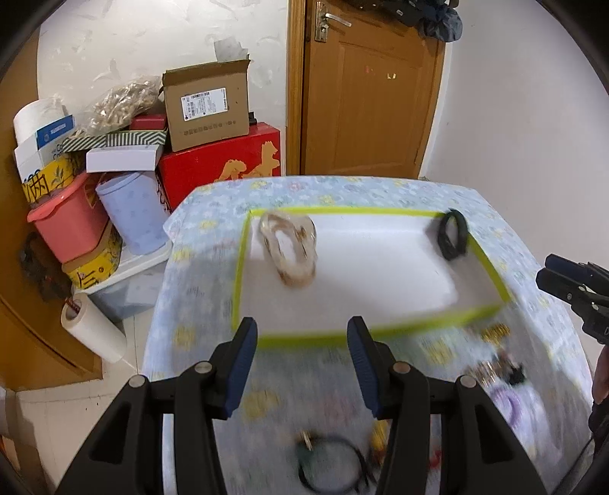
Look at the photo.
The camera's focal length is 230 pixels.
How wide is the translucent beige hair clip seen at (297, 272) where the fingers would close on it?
Somewhere near 43 millimetres.
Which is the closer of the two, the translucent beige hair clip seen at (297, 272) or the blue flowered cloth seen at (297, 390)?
The blue flowered cloth.
